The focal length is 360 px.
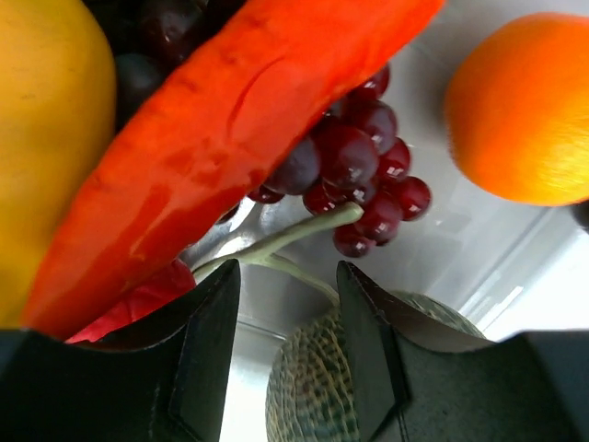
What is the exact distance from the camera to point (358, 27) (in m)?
0.079

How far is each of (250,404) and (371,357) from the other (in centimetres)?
19.4

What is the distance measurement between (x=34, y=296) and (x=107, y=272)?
0.048 feet

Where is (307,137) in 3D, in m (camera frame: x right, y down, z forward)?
(0.004, -0.026, 0.109)

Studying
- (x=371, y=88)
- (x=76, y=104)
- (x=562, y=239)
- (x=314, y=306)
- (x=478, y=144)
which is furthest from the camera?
(x=562, y=239)

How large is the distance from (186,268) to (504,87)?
0.146 metres

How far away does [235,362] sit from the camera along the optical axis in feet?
0.759

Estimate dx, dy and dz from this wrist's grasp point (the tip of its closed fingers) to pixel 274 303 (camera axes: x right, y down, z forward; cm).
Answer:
(-1.1, 2.8, 6.6)

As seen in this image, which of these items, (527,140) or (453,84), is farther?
(453,84)

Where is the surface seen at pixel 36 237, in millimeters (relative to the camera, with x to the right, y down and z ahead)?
(-55, 3, 75)

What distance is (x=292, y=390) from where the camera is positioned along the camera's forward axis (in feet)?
0.559

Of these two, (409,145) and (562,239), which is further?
(562,239)

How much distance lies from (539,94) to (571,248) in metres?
0.183

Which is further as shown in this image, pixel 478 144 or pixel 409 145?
pixel 409 145

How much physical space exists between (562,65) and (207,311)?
13.9 centimetres

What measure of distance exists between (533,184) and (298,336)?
133 mm

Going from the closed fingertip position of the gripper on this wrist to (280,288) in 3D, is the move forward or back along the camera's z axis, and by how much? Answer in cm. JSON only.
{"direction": "forward", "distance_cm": 6.2}

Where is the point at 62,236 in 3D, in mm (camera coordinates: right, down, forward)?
(-50, 3, 76)

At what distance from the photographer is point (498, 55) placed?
0.442 feet

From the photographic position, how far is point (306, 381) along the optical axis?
16.6 centimetres

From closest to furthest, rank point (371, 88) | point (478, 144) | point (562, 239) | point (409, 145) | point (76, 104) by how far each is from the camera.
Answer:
1. point (76, 104)
2. point (371, 88)
3. point (478, 144)
4. point (409, 145)
5. point (562, 239)

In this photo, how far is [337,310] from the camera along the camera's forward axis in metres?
0.201

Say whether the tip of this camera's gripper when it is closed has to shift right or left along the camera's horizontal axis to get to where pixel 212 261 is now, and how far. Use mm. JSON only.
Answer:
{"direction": "left", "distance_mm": 42}

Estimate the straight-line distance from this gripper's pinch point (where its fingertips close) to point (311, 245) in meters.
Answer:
0.053

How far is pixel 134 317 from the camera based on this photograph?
0.414 feet

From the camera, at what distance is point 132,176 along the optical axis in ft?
0.246

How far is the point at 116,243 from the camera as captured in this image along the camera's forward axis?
7.7 centimetres
